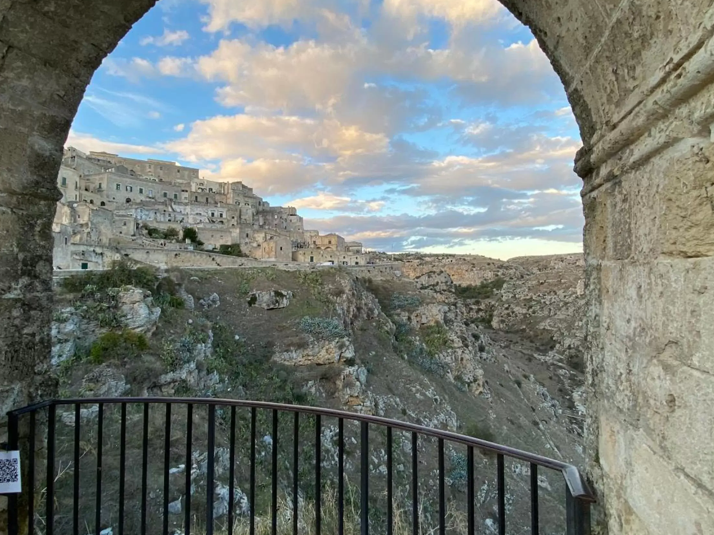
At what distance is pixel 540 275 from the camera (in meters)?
46.4

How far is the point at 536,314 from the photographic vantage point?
136 feet

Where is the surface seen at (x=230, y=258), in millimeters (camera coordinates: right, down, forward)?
(-8984, -657, 30147)

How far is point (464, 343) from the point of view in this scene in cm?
3057

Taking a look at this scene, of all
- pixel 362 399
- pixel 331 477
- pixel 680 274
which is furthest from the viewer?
pixel 362 399

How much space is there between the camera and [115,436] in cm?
1167

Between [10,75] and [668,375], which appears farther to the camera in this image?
[10,75]

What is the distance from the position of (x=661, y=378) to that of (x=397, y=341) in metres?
28.0

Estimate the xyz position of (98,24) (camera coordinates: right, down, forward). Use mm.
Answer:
(-1455, -1364, 2338)

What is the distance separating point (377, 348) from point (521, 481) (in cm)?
1011

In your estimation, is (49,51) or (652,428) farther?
(49,51)

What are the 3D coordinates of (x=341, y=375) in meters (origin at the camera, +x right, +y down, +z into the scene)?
(-0.82, 5.29, 21.18)

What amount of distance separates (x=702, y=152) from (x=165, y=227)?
154 feet

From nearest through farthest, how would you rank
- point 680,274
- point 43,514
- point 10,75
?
point 680,274, point 10,75, point 43,514

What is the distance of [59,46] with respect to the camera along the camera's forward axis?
2310 millimetres

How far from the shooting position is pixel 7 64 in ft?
7.21

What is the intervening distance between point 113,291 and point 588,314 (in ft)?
64.3

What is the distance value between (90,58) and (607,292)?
9.63 feet

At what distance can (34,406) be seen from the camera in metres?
2.46

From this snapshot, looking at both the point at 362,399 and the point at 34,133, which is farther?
the point at 362,399

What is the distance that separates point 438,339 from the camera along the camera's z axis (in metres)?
30.1

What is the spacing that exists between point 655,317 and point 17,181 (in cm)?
316

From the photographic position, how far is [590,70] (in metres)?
1.57
